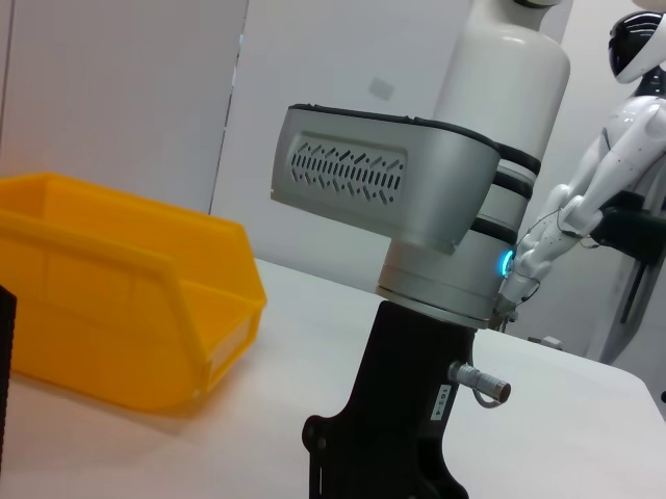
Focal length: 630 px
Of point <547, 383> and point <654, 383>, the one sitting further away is point <654, 383>.
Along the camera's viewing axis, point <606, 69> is 2.3 metres out.
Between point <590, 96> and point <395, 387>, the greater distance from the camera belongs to point <590, 96>.
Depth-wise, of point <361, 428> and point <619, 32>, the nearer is point <361, 428>.
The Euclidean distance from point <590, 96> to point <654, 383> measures 1.0 metres.
